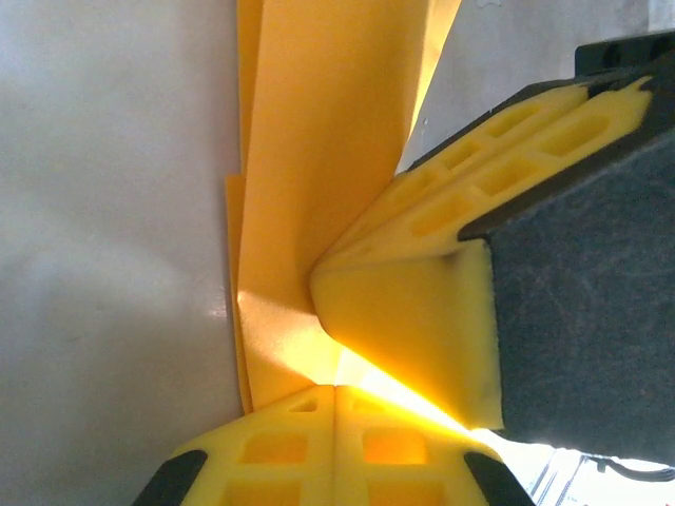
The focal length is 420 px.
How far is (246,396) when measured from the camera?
0.08 metres

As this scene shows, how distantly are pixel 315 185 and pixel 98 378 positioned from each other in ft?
0.17

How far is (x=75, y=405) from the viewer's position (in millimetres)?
61

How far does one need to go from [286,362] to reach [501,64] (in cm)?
11.1

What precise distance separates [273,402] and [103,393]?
0.03 metres

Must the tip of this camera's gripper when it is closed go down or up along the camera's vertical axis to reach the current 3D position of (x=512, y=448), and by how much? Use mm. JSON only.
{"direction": "down", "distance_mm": 51}

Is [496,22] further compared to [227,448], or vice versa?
[496,22]

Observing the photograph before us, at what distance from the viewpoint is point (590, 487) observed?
0.29 metres

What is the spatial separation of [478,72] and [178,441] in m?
0.12

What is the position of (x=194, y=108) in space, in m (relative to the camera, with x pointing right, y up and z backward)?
(-0.022, 0.024, -0.066)

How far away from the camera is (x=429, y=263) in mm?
58

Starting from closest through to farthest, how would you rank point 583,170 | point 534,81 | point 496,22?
1. point 583,170
2. point 496,22
3. point 534,81

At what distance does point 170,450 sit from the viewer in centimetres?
7.2

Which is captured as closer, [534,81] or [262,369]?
[262,369]

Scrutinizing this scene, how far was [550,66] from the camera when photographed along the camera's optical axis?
15.1 centimetres

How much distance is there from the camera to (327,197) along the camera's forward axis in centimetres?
8.5

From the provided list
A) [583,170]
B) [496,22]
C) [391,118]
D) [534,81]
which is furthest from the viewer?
[534,81]

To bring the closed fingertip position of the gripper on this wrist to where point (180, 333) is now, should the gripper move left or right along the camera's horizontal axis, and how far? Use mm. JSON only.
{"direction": "left", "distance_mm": 26}

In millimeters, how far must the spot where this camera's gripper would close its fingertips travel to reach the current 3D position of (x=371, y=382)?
17

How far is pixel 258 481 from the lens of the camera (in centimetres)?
5.8

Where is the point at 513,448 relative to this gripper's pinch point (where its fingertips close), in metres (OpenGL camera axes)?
(0.080, -0.051, -0.089)

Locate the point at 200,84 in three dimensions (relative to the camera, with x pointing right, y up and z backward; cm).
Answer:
(-2.1, 2.8, -6.6)

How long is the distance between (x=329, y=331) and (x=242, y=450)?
0.03 meters

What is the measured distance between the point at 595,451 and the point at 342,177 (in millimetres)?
66

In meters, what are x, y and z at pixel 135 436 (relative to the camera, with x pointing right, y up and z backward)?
(-0.032, -0.030, -0.068)

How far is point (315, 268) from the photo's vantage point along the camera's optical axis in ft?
0.27

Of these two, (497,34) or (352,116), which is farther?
(497,34)
